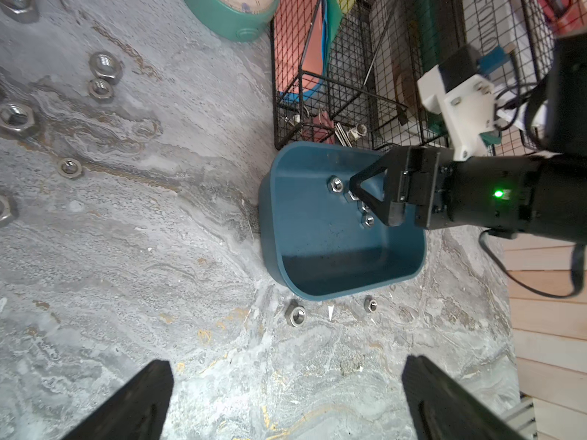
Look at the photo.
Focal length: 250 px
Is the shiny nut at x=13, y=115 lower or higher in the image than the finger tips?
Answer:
higher
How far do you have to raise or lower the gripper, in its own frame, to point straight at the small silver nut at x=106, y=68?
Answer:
up: 10.8 cm
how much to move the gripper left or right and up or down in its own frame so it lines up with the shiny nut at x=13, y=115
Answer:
left: 23.2 cm and up: 7.2 cm
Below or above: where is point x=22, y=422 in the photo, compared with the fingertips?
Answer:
below
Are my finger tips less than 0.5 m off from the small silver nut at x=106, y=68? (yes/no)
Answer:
yes
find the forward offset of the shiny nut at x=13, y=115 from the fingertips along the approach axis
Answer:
16.4 cm
